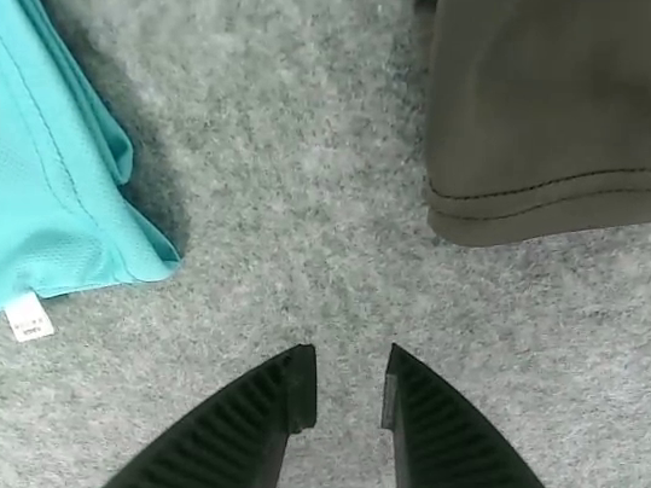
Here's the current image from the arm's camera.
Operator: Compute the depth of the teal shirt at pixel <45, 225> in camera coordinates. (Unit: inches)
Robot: 7 in.
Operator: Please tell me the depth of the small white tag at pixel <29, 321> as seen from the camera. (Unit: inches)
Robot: 7 in.
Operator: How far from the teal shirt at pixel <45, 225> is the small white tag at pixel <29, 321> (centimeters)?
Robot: 4 cm.
